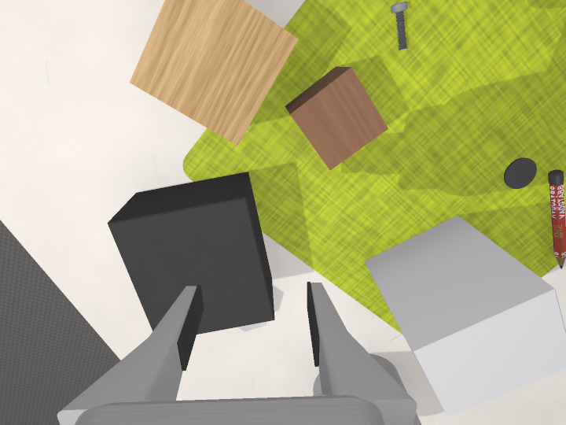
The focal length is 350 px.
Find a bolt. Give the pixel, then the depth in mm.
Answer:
(400, 23), 208 mm

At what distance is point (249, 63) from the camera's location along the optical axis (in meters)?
0.164

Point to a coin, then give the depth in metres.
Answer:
(520, 173), 0.257 metres

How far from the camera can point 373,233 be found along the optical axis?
0.271 m

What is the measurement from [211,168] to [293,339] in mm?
169

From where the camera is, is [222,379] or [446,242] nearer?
[446,242]

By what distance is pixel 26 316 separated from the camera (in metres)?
1.360

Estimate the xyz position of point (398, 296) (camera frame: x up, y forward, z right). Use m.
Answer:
(-0.056, 0.230, 0.077)

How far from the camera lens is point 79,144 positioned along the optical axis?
23.0cm

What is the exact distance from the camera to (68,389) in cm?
152.4

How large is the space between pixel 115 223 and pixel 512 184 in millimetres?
278

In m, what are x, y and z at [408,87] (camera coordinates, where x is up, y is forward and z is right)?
(0.083, 0.229, 0.083)

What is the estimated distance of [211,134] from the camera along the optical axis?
0.233 meters

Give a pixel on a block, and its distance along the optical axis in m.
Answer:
(336, 116), 0.194 m

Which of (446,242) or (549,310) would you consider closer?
(549,310)

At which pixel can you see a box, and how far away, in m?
(197, 250), 0.207 m

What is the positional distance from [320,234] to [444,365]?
0.118m

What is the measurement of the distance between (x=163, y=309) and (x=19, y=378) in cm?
176.2

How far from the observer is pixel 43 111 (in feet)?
0.723

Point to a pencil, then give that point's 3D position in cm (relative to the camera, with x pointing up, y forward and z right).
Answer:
[558, 214], at (-0.2, 26.6, 21.2)

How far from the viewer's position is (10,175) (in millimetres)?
235

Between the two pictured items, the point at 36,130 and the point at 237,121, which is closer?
the point at 237,121
